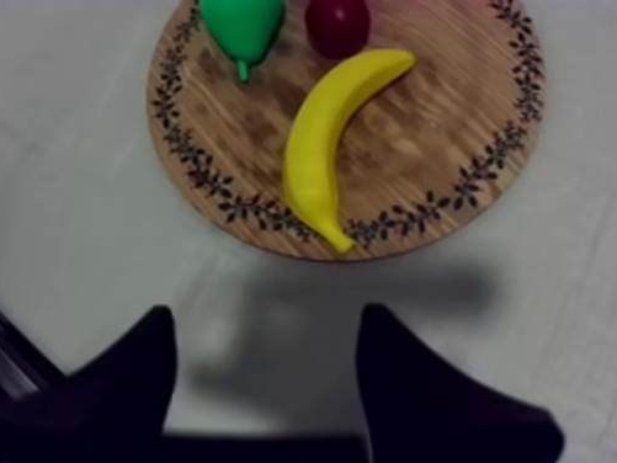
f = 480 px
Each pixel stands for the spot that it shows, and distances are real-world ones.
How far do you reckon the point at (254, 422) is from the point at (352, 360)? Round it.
8 cm.

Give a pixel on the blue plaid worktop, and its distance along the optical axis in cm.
The camera can't see the blue plaid worktop from here.

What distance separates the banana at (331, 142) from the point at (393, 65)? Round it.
7 cm.

